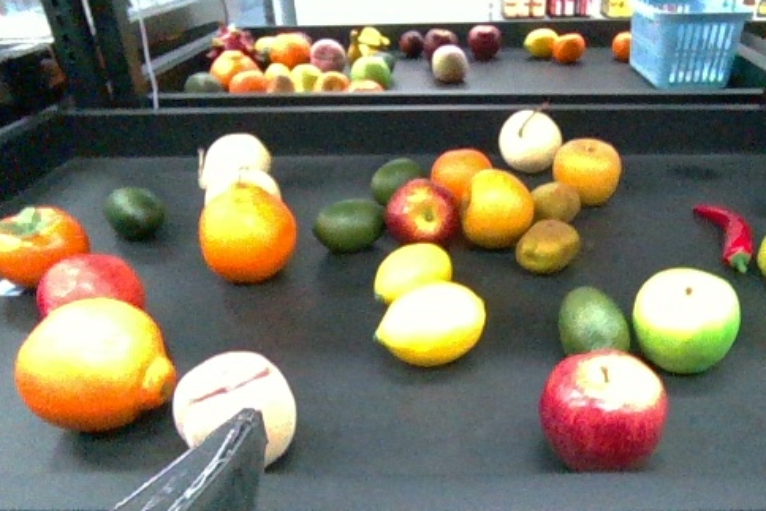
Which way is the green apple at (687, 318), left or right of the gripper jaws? Right.
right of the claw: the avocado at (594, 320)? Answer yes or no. Yes.
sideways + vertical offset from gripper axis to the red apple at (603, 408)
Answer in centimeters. Right by 7.7cm / down by 19.0cm.
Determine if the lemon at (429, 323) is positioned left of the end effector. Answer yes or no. Yes.
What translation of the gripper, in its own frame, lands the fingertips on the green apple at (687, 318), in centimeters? Right by 16.7cm / down by 19.8cm / forward by 34.6cm.
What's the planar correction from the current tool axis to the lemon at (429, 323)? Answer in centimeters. Left by 3.9cm / down by 21.0cm.
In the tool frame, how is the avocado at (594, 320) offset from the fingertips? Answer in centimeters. Right by 9.7cm / down by 21.1cm / forward by 36.4cm.
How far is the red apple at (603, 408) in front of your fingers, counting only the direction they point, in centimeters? 22.8cm.
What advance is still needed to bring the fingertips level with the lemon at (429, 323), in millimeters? 357mm.
